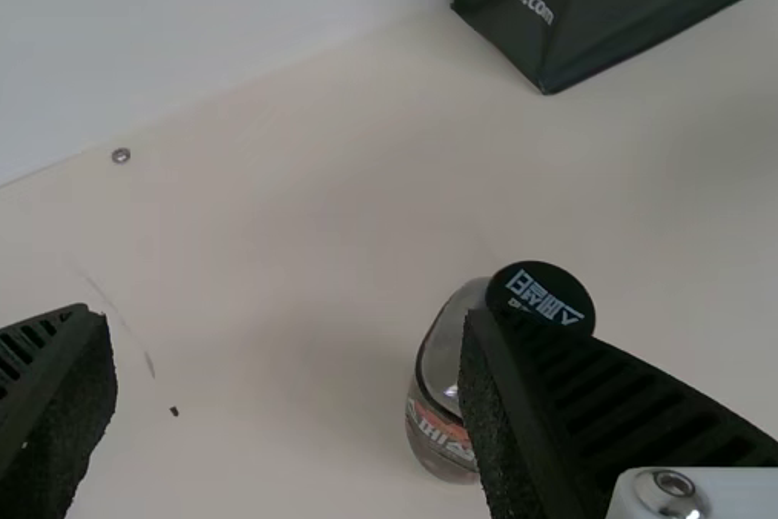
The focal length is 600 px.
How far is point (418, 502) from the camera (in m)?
0.332
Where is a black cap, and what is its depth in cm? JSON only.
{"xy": [536, 287], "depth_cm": 21.0}
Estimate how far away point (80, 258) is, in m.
0.414
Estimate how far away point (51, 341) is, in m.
0.104
